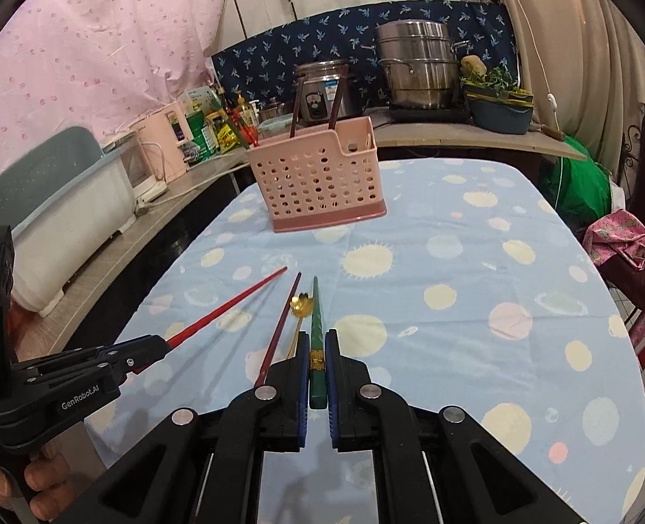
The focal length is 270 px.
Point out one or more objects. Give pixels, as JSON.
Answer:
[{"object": "green chopstick", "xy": [316, 312]}]

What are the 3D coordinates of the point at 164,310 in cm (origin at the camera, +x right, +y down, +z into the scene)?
(-23.5, 7.0, 34.7)

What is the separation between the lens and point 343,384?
7.7cm

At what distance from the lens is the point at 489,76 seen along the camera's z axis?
517 millimetres

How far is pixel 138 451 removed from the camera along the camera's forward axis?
0.134ft

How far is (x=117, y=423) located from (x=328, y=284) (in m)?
0.316

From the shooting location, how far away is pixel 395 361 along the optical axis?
21.6cm

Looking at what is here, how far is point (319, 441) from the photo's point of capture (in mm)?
174

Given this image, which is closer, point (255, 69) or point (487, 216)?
point (487, 216)

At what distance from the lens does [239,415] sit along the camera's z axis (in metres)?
0.060

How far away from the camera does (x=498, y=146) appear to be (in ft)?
1.801

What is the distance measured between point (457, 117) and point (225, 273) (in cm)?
83.1

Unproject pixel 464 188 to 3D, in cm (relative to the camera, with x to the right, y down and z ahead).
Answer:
(25.4, -13.5, 42.2)

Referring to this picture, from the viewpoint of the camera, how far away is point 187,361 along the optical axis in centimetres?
26.4

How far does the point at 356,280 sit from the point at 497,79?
72.4cm

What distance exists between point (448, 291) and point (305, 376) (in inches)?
8.78

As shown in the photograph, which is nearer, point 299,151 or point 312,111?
point 299,151

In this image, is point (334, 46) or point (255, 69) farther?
point (255, 69)
